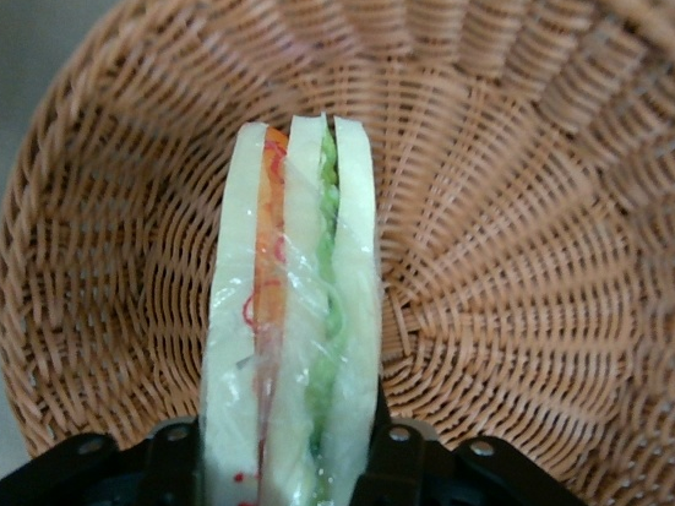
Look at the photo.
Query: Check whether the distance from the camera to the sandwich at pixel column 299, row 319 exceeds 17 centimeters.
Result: no
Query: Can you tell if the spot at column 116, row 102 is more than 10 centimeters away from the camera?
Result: yes
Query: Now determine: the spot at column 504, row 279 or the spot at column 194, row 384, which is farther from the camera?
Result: the spot at column 194, row 384
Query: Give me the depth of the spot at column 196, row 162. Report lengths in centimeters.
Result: roughly 20.6 centimeters
